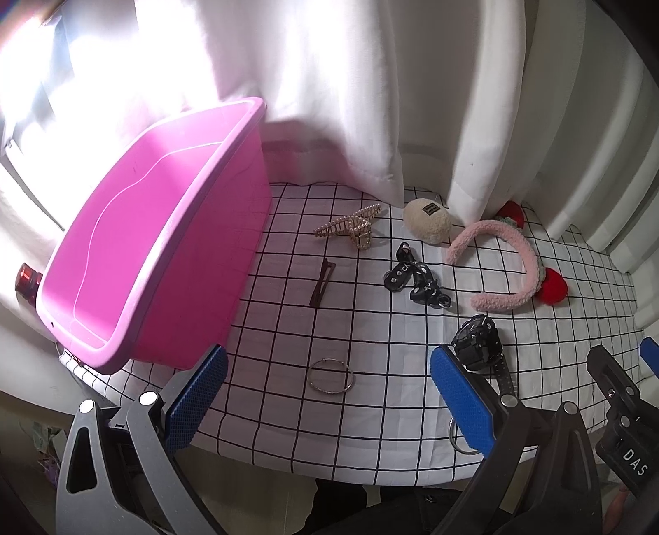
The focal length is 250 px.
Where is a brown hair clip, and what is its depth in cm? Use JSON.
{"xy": [322, 283], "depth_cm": 33.9}
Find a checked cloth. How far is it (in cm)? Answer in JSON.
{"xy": [371, 436], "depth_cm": 23.8}
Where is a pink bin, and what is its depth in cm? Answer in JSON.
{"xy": [136, 264], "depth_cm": 33.3}
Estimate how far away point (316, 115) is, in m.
0.332
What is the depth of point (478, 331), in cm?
23.8
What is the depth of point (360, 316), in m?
0.312
